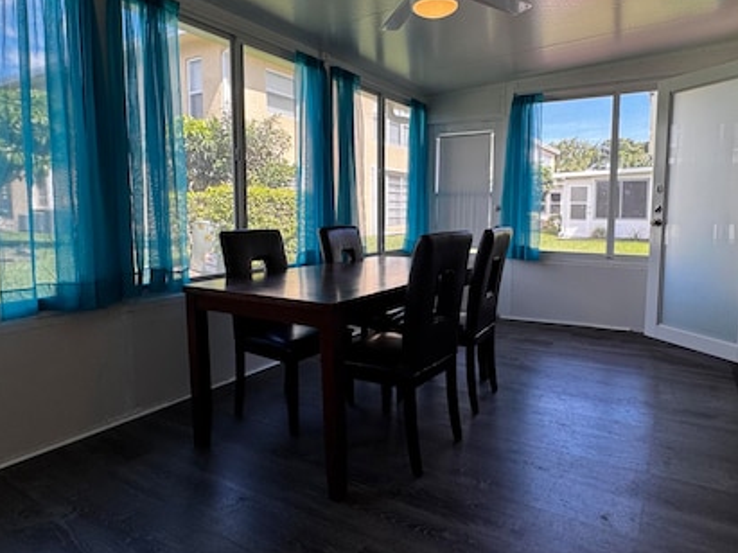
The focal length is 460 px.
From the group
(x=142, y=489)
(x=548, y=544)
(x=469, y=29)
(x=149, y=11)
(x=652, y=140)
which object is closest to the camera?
(x=548, y=544)

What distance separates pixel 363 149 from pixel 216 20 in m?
1.66

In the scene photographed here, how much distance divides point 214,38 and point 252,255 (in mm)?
1537

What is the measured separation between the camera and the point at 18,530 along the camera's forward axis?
1811 millimetres

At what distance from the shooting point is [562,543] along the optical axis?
59.7 inches

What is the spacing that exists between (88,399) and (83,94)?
1.48m

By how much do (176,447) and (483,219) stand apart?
11.7ft

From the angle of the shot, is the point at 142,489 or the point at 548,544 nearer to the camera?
the point at 548,544

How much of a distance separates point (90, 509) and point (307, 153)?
2.50 meters

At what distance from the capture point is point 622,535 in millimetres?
1523

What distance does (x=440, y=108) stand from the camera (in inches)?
195

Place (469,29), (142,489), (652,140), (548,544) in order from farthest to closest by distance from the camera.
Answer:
(652,140)
(469,29)
(142,489)
(548,544)

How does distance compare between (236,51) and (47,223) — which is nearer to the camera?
(47,223)

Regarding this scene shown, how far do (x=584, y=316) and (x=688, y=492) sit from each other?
270 centimetres

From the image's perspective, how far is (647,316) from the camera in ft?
11.1

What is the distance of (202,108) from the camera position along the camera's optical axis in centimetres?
308

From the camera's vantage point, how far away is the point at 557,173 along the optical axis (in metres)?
4.27

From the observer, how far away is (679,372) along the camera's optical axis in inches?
116

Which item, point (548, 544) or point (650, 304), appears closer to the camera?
point (548, 544)

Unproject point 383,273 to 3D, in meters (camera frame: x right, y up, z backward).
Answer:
(0.10, 0.02, -2.48)

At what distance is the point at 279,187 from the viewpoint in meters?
3.55

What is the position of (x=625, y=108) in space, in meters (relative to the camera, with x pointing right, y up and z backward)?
(2.34, 1.53, -3.88)

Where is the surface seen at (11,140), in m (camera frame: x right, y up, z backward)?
(-1.52, 0.60, -2.19)
